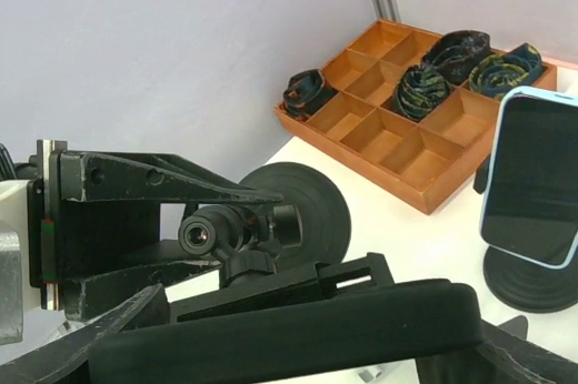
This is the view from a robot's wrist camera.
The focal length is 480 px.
<question>I'd like the real length of the black phone, please. In centimeters, please. A rough figure will do. Don't use digits.</question>
<answer>seven centimetres</answer>
<question>How far away from the viewer does the black phone sit (centimeters)? A rough figure will do. Don't use digits.</question>
<answer>eight centimetres</answer>
